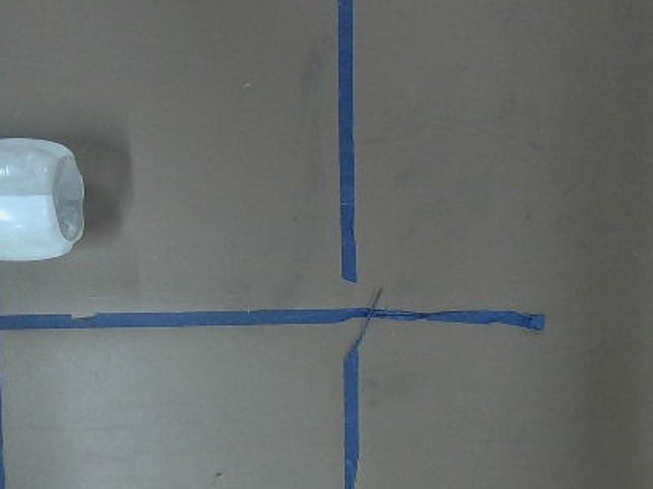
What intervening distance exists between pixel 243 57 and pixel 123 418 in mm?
259

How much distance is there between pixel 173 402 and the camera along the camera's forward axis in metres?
0.51

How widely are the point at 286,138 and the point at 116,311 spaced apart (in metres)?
0.17

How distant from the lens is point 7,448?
512 mm

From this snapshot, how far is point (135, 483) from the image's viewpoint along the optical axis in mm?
511

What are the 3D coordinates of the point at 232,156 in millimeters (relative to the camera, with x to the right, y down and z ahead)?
(-63, -59, 508)

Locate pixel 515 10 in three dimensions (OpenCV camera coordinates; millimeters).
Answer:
(128, -159, 505)

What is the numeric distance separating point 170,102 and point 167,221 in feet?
0.26

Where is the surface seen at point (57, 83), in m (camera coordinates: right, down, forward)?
(-0.178, -0.107, 0.510)

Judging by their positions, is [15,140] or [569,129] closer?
[15,140]

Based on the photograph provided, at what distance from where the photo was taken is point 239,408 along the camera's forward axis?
509mm

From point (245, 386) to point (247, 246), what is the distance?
0.10 metres

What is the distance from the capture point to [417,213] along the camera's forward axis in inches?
19.94

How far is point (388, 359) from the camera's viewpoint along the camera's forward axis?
0.51m

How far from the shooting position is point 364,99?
50.7 centimetres

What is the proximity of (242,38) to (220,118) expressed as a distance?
0.06m

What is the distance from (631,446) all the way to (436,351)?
0.16 meters

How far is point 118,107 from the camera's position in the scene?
50.9cm

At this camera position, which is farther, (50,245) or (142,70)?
(142,70)

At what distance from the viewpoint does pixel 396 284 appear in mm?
507
